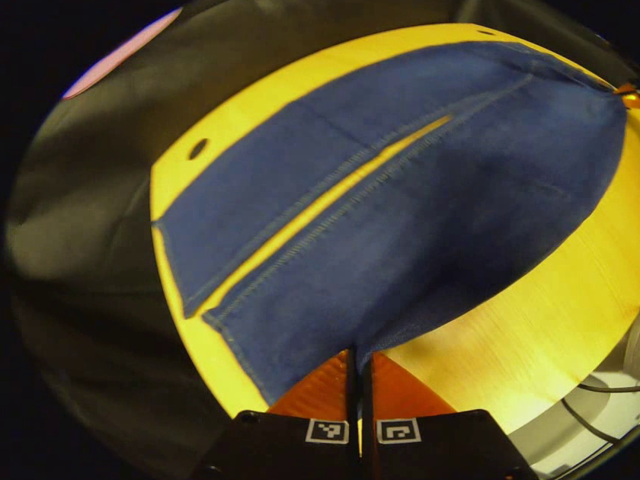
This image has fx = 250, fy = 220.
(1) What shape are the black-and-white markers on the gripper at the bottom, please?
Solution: Roughly square
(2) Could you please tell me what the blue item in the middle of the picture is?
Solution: A pair of denim trousers
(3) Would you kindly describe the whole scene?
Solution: A pair of blue jeans lies spread out on a yellowish wooden surface, with dark material beyond it on the left. A gripper with orange fingertips and black-and-white markers reaches in from the bottom, close to the edge of the jeans. Some dark cables are visible at the lower right.
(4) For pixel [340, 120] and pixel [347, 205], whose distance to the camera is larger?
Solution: Pixel [340, 120].
